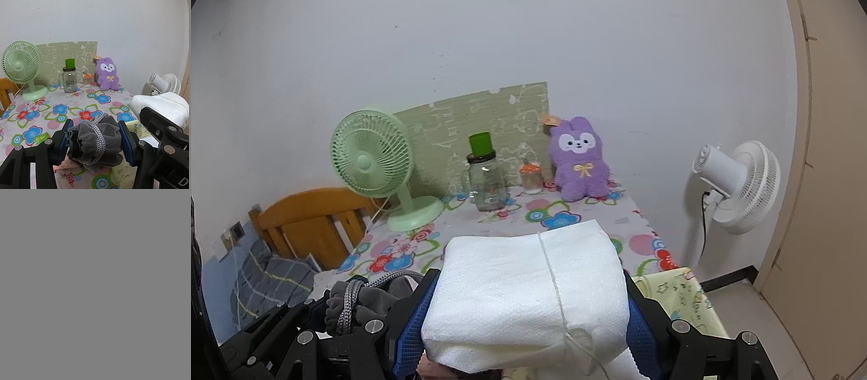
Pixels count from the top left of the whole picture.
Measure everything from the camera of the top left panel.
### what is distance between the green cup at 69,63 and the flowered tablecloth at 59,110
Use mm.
Approximately 253 millimetres.

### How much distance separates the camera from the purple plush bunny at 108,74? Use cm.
Approximately 63.1 centimetres.

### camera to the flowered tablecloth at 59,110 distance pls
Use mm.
Approximately 460 millimetres.

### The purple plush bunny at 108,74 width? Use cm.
Approximately 11.8 centimetres.

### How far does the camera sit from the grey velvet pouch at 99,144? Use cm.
Approximately 7.7 centimetres.

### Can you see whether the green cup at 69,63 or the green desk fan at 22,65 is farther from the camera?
The green cup.

